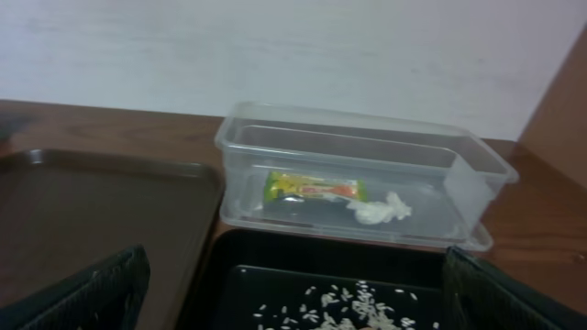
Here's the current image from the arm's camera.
Tell me the sideways offset of the black tray located at (266, 266) relative to the end effector.
Answer:
Measured sideways from the fingers, the position of the black tray located at (266, 266) is 2.5 centimeters to the left.
Along the gripper's pointing direction, how far is the fingertip plane from the black tray located at (266, 266)?
Answer:
The approach depth from the fingertips to the black tray located at (266, 266) is about 15.5 centimeters.
